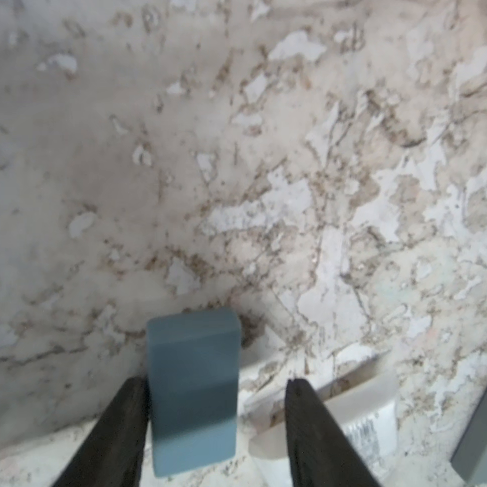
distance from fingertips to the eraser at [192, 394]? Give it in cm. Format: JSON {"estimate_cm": 0.8}
